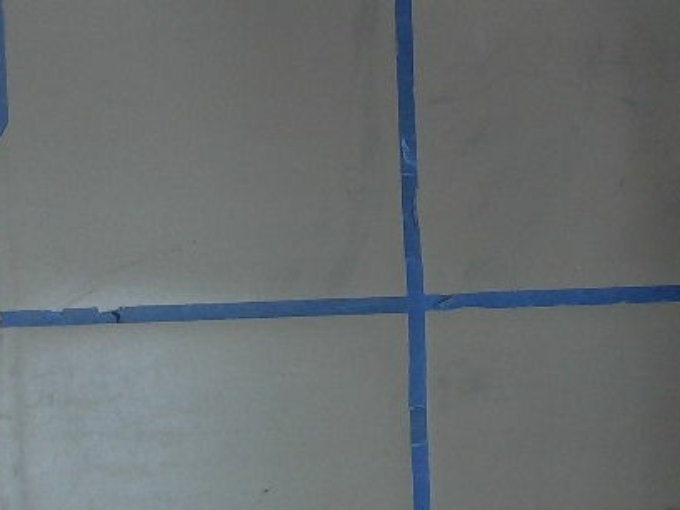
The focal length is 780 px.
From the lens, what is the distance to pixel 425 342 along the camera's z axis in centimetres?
46.1

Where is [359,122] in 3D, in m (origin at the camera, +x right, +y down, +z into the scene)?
(0.011, -0.078, 0.458)

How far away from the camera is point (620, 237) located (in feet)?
1.49

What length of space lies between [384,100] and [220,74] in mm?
98

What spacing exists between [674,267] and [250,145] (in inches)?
10.25

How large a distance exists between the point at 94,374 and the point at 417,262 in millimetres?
206

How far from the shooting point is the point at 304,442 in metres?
0.47

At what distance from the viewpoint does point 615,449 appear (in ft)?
1.50

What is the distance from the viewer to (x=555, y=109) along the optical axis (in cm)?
45.2

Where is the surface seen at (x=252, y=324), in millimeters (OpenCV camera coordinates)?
(-52, 41, 466)

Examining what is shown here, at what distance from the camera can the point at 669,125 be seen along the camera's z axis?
17.69 inches

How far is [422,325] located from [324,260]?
7.0cm

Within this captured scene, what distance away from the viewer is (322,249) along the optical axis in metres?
0.46

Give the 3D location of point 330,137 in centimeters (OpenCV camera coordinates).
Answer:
(-0.5, -7.0, 46.0)

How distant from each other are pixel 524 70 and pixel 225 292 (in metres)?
0.22

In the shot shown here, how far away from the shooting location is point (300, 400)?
1.528 feet

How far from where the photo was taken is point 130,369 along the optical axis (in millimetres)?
470

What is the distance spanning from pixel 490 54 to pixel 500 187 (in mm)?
78
